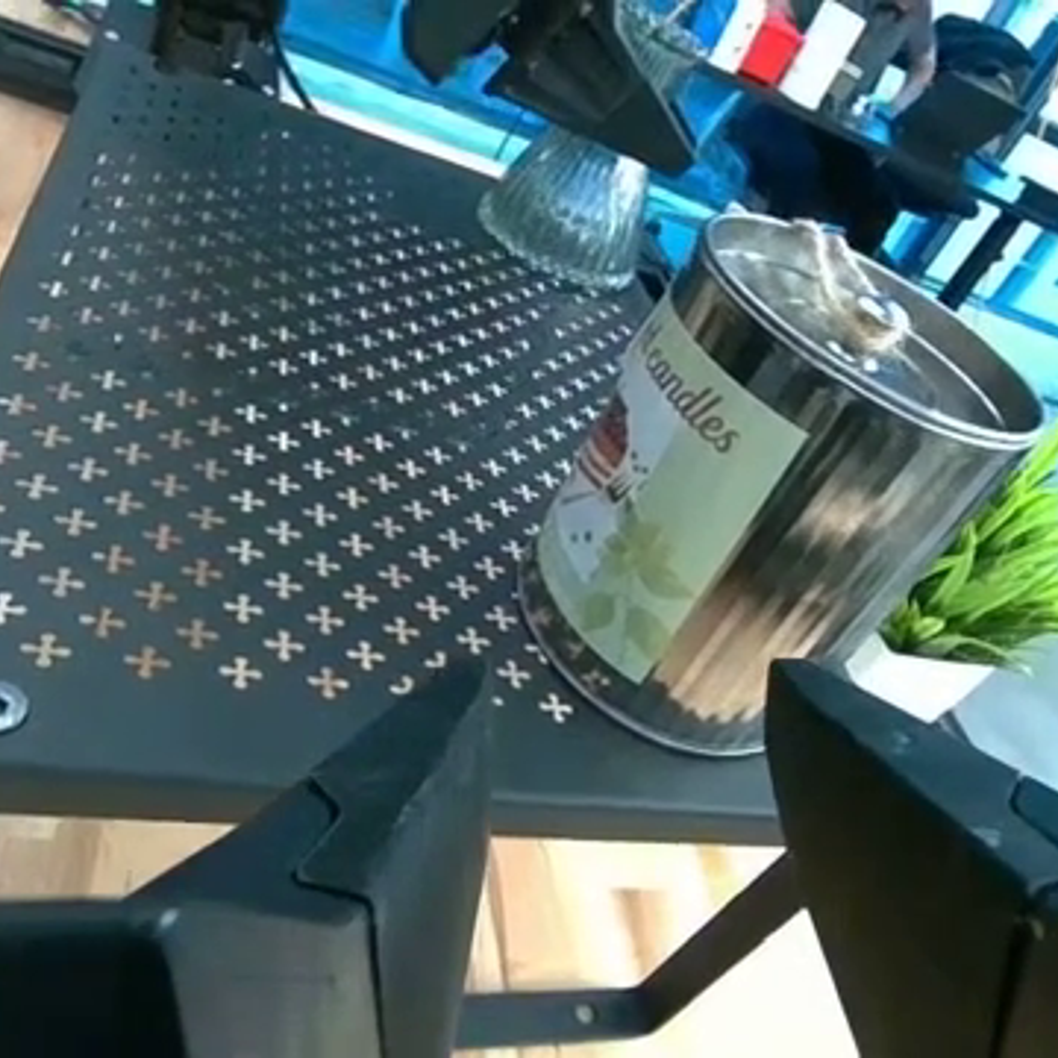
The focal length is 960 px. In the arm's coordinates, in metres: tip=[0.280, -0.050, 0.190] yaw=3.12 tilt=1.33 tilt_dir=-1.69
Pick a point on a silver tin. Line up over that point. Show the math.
Silver tin: pixel (921, 415)
Going straight down, the gripper lands at: (447, 993)
Offset right in the picture ~ 0.045 m
Offset up in the picture ~ 0.060 m
Picture right, in the arm's axes = (cos(yaw), sin(yaw)) = (cos(3.12), sin(3.12)) = (-1.000, 0.022)
Picture up, in the arm's axes = (-sin(yaw), cos(yaw)) = (-0.022, -1.000)
Move = offset right * picture right + offset up * picture up = 0.045 * (-1.000, 0.022) + 0.060 * (-0.022, -1.000) = (-0.046, -0.059) m
Target = tip + move = (0.280, -0.050) + (-0.046, -0.059) = (0.234, -0.109) m
Length of the move = sqrt((-0.046)**2 + (-0.059)**2) = 0.075 m
Lined up before the move (within 0.02 m)? 0.075 >= 0.02, so no
